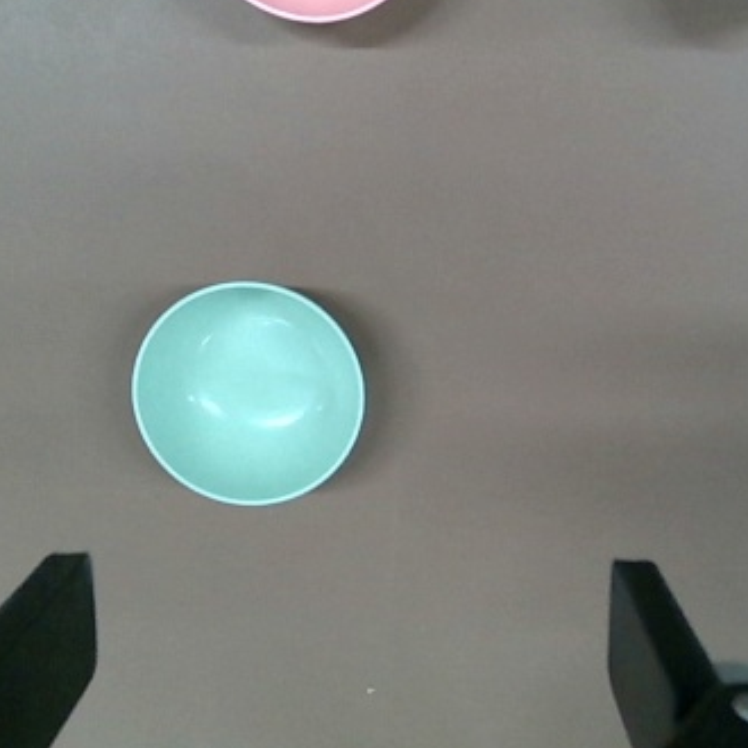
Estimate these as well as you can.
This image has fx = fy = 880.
Input: Which way, and how far, should the hand shift sideways to be centered on the green bowl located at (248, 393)?
Output: Left: 94 mm
Input: How far is the green bowl in front of your fingers, counting only the direction they point?
Output: 392 mm
